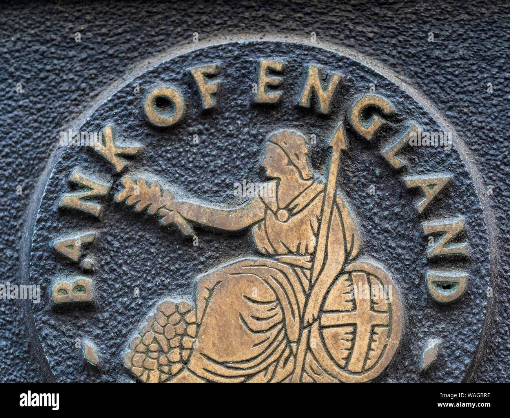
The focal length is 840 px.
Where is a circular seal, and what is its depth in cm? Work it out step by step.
Location: (260, 227)
Opposite edges: (35, 230), (485, 227)
Size in the image = √((485 - 35)² + (230 - 227)²) = 450 px
Physical size ≈ 19.6 cm
Depth = focal length · physical size / size in the image = 840 · 19.6 / 450 = 36.6 cm
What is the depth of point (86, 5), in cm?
38.7
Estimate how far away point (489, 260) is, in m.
0.364
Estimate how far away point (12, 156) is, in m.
0.380
